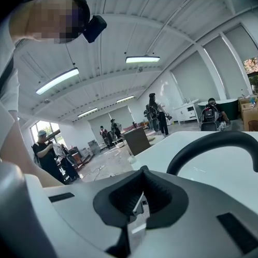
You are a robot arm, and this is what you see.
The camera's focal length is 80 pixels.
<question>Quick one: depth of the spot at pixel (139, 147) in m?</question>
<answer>2.5 m.</answer>
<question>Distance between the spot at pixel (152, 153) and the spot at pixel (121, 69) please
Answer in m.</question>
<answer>4.5 m.</answer>
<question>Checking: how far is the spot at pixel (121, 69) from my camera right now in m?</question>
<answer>3.7 m.</answer>
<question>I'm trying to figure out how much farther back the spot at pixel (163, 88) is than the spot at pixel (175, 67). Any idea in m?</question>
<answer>1.5 m.</answer>
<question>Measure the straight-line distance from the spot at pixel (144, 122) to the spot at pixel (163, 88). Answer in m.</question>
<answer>3.3 m.</answer>
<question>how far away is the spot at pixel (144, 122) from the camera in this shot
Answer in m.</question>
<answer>7.0 m.</answer>
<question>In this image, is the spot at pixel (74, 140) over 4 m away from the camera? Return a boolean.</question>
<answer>True</answer>
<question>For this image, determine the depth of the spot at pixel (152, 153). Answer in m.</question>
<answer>1.0 m.</answer>
